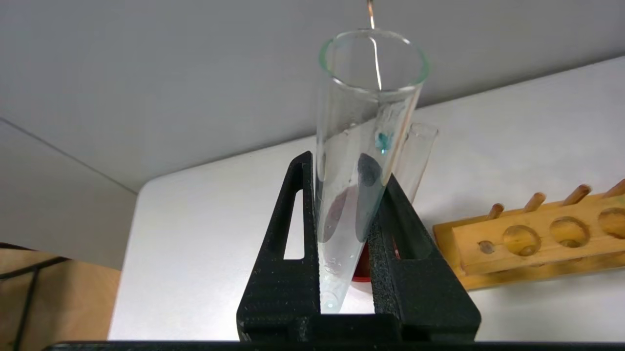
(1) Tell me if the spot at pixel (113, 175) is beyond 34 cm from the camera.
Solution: yes
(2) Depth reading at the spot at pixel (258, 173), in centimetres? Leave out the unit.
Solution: 42.4
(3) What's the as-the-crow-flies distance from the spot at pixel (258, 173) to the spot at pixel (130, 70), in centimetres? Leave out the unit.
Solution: 18.8
